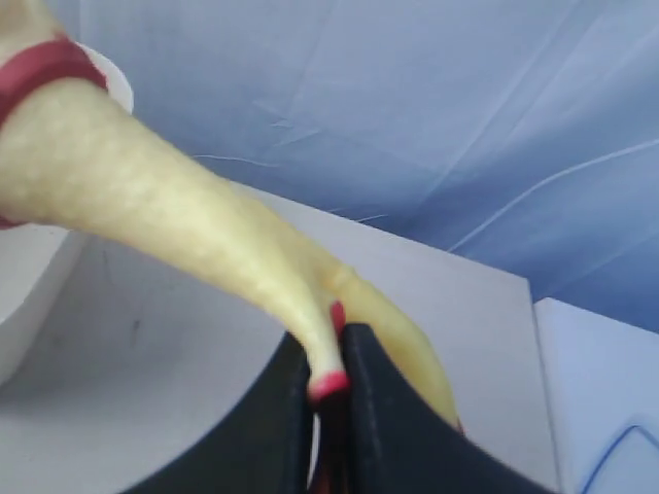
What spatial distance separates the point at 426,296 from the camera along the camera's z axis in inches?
23.01

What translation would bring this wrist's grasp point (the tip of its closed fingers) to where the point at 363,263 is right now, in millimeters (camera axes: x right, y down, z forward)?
(42, 12, 453)

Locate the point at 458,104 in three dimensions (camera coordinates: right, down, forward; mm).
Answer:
(150, -139, 584)

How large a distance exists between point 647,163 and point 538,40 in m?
0.24

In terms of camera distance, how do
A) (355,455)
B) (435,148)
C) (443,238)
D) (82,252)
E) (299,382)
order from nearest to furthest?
(355,455), (299,382), (82,252), (435,148), (443,238)

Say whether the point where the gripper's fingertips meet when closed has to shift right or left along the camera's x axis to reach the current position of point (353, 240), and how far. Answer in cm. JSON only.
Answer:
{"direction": "right", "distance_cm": 3.1}

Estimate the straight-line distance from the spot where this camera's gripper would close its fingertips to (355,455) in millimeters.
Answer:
53

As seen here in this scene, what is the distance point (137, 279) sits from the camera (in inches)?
18.04

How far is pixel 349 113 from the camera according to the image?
24.31 inches

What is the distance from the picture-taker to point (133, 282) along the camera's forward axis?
1.492 feet

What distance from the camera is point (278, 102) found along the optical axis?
0.62 m

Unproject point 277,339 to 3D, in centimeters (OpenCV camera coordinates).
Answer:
(-4.8, 10.8, 48.2)

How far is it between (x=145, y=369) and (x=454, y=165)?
445mm

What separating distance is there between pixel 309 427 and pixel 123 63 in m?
0.62

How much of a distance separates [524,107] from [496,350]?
10.94 inches

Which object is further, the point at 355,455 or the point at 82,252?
the point at 82,252

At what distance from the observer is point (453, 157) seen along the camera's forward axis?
654mm

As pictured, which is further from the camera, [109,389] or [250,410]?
[109,389]

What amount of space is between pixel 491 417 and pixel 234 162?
457 mm

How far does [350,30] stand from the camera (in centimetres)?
52.8

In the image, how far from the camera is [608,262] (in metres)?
0.79

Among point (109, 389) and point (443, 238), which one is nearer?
point (109, 389)

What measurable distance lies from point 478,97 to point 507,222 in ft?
0.80

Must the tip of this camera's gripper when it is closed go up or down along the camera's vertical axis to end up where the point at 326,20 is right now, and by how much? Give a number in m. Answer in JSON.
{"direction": "up", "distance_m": 0.243}

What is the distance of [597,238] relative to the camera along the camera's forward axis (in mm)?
749

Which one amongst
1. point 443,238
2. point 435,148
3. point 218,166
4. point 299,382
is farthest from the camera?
point 443,238

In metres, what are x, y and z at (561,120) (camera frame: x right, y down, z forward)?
(0.268, -0.120, 0.585)
